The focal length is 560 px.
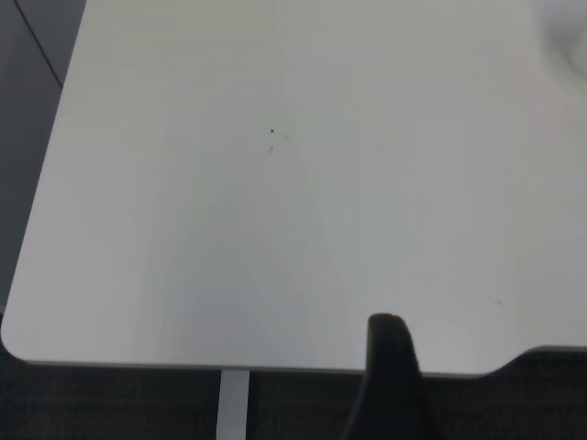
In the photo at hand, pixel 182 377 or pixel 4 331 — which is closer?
pixel 4 331

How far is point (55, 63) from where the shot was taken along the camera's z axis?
3.465 feet

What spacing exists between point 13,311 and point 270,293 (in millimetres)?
211

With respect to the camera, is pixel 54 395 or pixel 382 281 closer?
pixel 382 281

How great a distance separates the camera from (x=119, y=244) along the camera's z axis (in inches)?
19.60

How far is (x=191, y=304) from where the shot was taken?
1.549ft

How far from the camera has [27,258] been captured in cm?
49.1

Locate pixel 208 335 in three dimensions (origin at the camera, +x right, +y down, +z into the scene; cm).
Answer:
(-7.4, 8.9, 45.9)

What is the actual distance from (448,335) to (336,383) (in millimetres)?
841

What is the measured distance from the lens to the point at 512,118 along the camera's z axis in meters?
0.57

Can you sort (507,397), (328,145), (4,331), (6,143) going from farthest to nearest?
(507,397) → (6,143) → (328,145) → (4,331)

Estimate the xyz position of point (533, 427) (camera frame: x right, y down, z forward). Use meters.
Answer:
(0.505, 0.436, 1.228)

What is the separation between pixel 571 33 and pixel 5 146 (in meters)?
0.81

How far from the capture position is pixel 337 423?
4.017ft

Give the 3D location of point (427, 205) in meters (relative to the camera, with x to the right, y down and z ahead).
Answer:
(0.118, -0.019, 0.519)

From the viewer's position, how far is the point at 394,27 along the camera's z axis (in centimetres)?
62.2

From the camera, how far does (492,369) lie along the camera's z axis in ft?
1.48

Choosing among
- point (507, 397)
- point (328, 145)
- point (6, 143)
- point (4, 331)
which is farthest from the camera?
point (507, 397)

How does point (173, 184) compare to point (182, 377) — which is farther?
point (182, 377)

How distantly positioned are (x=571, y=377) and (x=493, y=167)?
937 millimetres

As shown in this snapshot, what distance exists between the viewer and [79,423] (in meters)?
1.23

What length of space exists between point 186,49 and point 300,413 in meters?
0.88

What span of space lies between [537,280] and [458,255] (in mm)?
69
